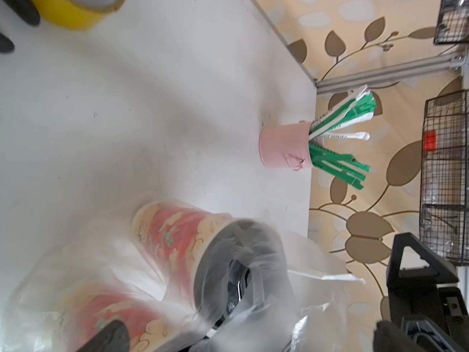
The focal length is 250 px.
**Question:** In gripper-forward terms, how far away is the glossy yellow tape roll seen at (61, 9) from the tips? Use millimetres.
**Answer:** 198

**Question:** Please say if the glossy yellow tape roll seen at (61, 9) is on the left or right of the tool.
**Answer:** left

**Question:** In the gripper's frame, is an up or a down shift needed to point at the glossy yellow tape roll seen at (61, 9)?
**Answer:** up

